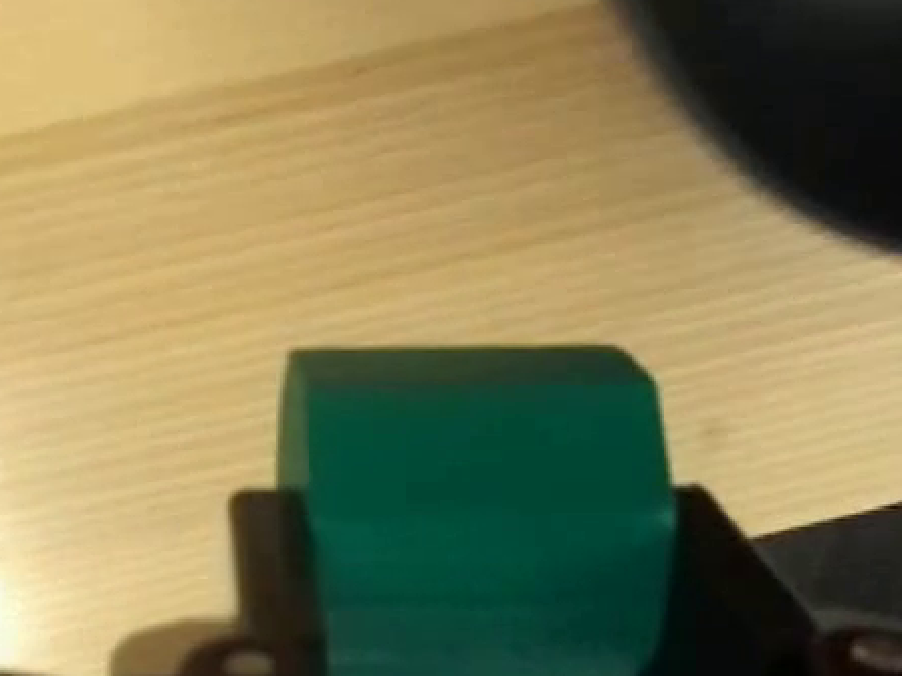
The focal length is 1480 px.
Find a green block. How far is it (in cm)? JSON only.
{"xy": [473, 457], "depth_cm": 14.8}
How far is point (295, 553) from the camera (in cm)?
15.1
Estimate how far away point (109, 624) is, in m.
0.32
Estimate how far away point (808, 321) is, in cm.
31.0
